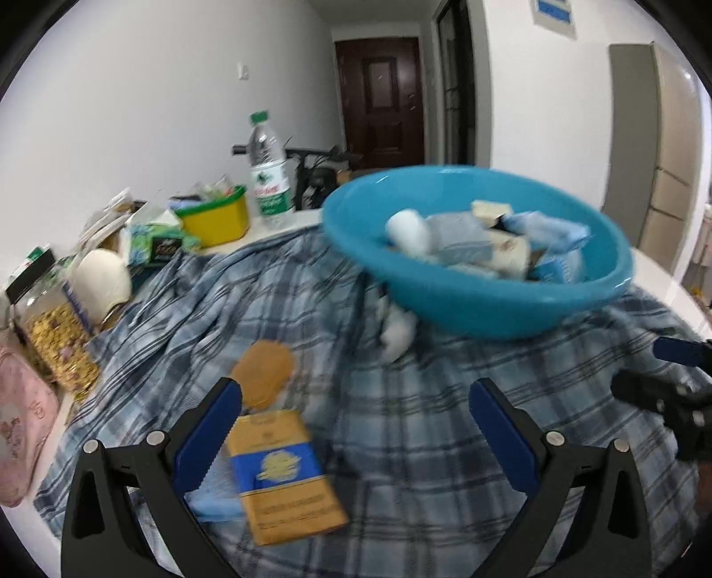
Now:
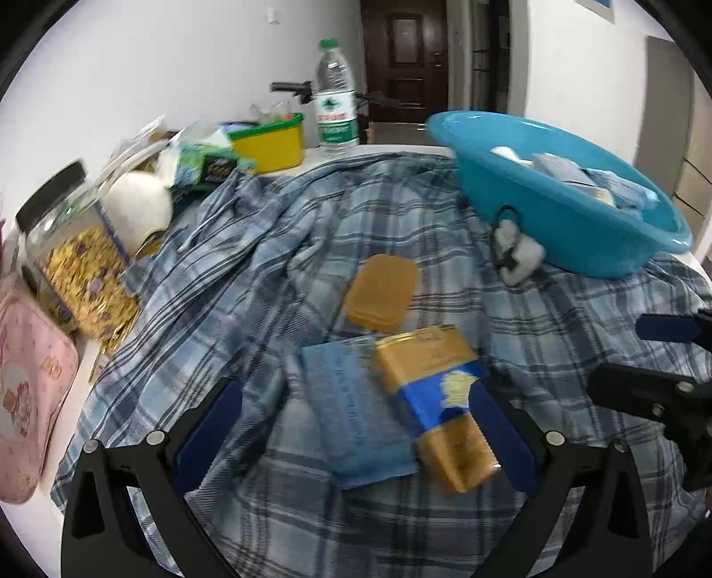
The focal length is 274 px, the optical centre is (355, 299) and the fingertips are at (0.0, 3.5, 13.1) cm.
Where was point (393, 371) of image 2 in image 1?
[229, 444]
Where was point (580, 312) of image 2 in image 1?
[457, 390]
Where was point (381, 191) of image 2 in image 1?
[283, 273]
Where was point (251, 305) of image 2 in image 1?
[163, 381]
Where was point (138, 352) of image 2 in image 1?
[96, 407]
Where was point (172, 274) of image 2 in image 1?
[122, 347]
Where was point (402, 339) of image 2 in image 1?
[243, 420]
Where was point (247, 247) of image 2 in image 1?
[170, 331]
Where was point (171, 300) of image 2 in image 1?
[118, 370]
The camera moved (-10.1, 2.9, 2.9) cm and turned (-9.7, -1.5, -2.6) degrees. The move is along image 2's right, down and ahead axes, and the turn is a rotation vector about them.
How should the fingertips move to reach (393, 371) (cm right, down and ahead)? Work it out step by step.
Match in image 1: (229, 444)
Lens distortion: too large to triangulate
Estimated depth ≈ 13.4 cm
Right of the camera = (x - centre x) × depth / focal length = (393 - 355) × 13.4 / 274 = 1.9 cm
Down from the camera = (y - centre y) × depth / focal length = (371 - 299) × 13.4 / 274 = 3.5 cm
From the fingertips = (right, down, depth) - fingertips = (1.9, 3.5, 13.4) - (0.0, 3.5, 13.1) = (1.9, 0.0, 0.3) cm
Between the fingers? yes
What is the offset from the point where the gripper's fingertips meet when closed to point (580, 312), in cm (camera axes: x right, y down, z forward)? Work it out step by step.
Match in image 1: (457, 390)
Lens distortion: too large to triangulate
Estimated depth ≈ 16.4 cm
Right of the camera ≈ 17.9 cm
Down from the camera ≈ 1.0 cm
From the fingertips = (right, down, depth) - fingertips = (17.9, 1.0, 16.4) - (0.0, 3.5, 13.1) = (17.9, -2.5, 3.3) cm
Between the fingers? no
